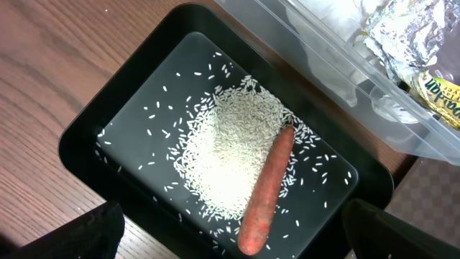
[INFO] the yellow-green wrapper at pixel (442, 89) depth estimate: 21 cm
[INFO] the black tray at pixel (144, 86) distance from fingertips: 19 cm
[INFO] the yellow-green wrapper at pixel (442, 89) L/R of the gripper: Right
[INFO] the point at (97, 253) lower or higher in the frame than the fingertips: Lower
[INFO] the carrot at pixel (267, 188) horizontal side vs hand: Right
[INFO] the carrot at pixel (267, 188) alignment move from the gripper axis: Right by 4 cm, down by 8 cm
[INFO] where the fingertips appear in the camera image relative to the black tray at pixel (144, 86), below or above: Below
